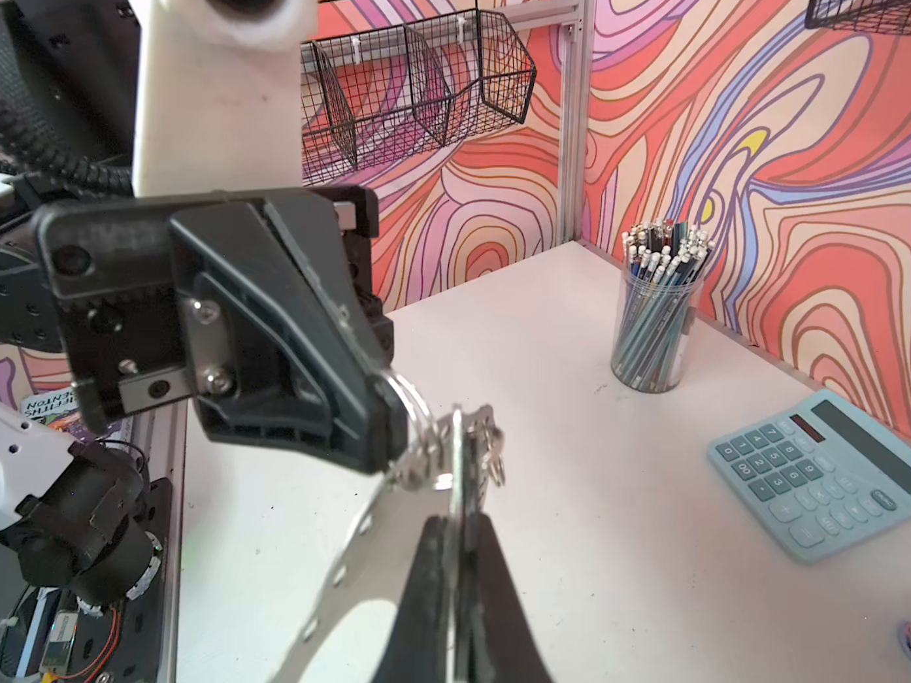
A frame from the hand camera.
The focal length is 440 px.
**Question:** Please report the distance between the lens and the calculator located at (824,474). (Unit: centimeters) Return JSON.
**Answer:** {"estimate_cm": 41.9}

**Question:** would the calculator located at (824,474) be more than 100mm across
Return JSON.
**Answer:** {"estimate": true}

